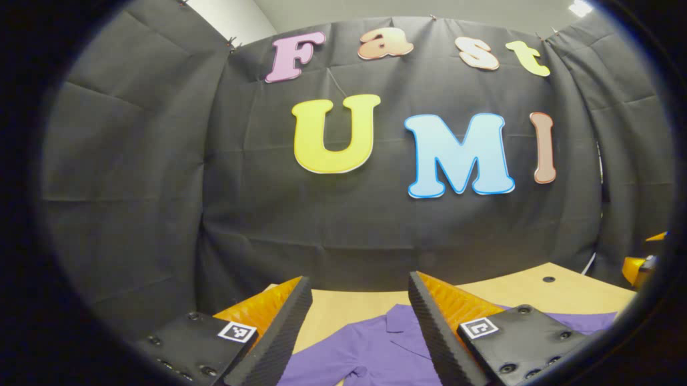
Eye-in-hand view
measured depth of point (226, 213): 0.899 metres.
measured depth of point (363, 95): 0.805 metres.
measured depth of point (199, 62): 0.806 metres.
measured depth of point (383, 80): 0.795 metres.
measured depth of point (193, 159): 0.914 metres.
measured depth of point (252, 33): 1.286 metres.
